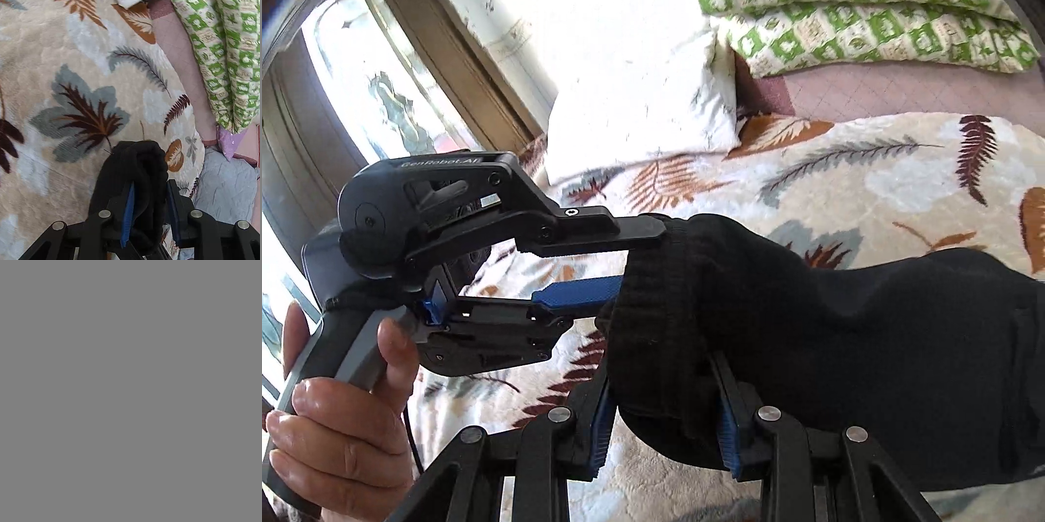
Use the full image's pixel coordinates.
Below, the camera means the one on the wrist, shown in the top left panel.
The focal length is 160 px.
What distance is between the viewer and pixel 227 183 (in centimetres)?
63.5

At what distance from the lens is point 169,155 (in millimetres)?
422

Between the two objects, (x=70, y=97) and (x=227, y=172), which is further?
(x=227, y=172)

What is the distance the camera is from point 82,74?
0.668 ft

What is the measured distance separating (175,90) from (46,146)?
0.422 metres

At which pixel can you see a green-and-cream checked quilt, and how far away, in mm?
(231, 60), 297 mm

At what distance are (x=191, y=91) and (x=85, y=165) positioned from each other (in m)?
0.461

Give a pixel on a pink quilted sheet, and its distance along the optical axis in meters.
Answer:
(183, 60), 0.434 meters

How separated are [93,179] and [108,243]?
161 millimetres

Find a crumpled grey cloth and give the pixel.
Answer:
(226, 182)

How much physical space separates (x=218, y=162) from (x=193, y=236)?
30.18 inches

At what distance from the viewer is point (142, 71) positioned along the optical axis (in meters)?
0.321

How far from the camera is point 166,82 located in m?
0.429

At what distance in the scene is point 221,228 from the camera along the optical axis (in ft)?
0.185

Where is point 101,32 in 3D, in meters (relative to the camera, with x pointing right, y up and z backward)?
(-0.052, 0.165, -0.225)

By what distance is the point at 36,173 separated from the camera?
0.147 m

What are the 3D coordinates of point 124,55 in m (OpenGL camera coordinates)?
(-0.013, 0.141, -0.275)

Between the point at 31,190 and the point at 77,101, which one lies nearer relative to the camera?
the point at 31,190

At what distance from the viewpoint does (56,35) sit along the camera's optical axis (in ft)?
0.526

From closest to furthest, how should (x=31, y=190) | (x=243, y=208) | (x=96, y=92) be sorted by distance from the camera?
1. (x=31, y=190)
2. (x=96, y=92)
3. (x=243, y=208)

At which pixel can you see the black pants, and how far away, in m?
(136,175), 0.112 m
